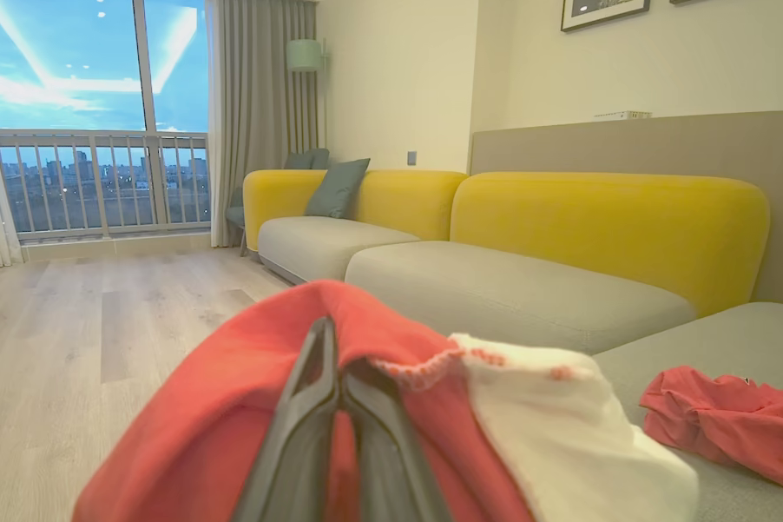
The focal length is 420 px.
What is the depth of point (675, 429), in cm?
50.3
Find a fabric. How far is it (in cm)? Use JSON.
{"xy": [666, 232], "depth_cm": 133.1}
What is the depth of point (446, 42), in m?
2.560
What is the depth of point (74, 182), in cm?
348.6
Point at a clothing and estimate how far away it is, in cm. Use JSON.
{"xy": [751, 425], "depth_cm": 44.2}
